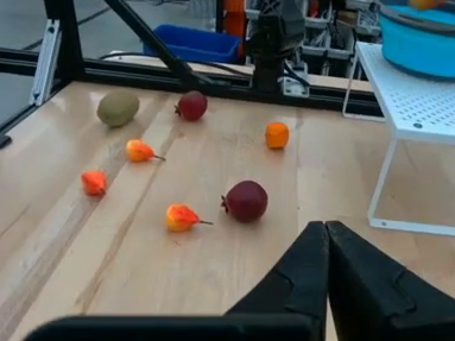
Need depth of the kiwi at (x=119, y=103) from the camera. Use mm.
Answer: 580 mm
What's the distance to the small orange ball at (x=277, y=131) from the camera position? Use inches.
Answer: 22.8 in
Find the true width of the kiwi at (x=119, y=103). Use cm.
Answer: 6.3 cm
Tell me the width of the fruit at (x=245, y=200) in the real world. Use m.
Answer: 0.045 m
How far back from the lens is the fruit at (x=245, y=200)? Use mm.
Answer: 429 mm
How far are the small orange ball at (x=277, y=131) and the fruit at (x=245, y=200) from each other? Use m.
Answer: 0.179 m
